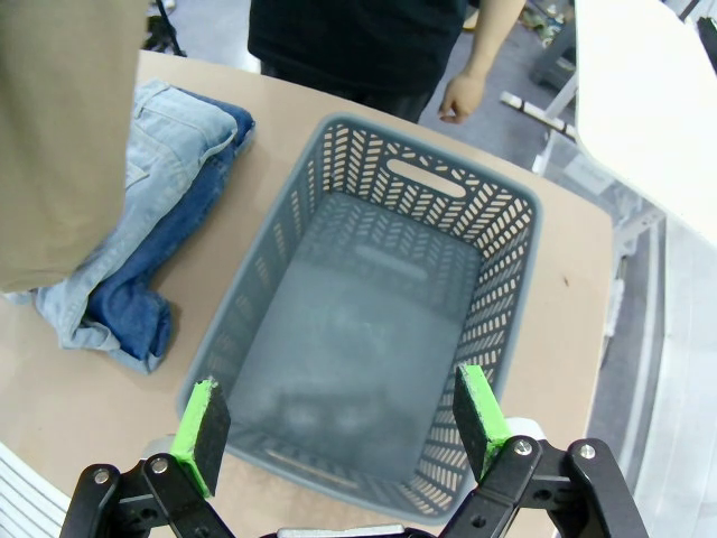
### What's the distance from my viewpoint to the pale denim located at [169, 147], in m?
0.357 m

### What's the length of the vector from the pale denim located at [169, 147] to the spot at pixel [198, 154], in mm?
31 mm

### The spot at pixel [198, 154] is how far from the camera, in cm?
37.1 cm

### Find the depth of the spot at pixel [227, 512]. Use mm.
346 mm

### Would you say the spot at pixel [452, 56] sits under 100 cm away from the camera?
no

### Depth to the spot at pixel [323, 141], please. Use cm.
36.4 cm

